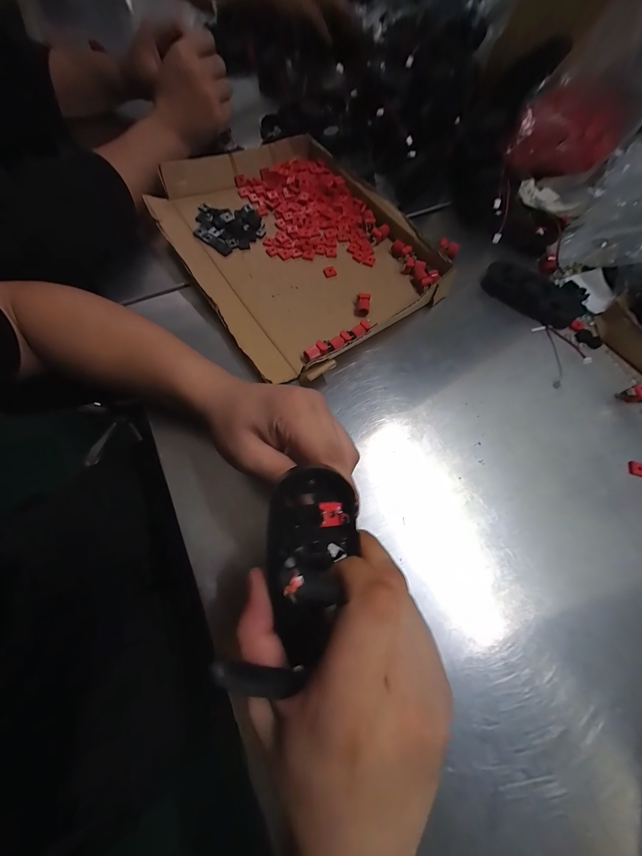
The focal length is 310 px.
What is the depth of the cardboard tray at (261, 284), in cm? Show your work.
Edges: (164, 163), (312, 379)
Real span ≈ 32.7 cm
Span in pixels = √((312 − 164)² + (379 − 163)²) = 262 px
Distance from the camera = focal length × real span ÷ span in pixels = 310 × 32.7 ÷ 262 = 38.7 cm
